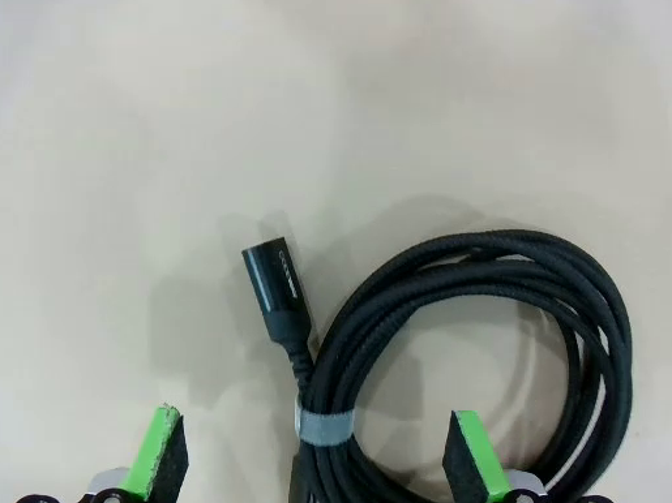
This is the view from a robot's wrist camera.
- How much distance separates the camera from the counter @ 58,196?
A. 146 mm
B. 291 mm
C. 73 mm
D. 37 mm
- A
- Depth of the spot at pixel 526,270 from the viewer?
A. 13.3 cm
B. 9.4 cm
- A
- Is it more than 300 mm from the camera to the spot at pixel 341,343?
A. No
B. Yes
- A
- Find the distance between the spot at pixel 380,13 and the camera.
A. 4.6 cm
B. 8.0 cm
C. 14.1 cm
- C
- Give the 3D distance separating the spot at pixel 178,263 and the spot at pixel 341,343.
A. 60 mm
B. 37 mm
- A
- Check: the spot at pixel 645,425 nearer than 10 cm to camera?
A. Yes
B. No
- B
